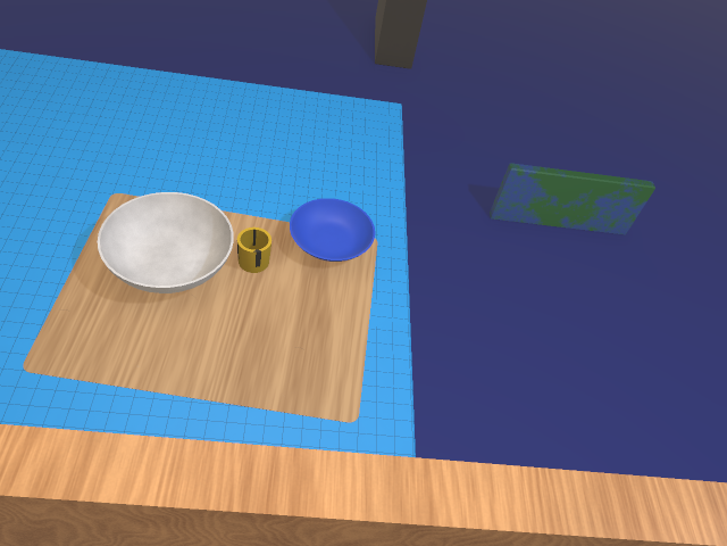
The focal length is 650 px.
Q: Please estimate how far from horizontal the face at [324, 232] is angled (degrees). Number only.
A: 0
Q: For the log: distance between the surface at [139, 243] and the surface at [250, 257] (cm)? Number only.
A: 15
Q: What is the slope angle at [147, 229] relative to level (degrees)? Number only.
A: 39
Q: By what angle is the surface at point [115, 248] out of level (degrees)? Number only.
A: 50
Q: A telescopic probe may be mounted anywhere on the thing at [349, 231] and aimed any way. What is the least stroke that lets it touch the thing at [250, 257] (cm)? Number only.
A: 3
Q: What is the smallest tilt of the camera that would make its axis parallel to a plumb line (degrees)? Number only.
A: 42
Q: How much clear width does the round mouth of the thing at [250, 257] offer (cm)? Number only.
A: 4
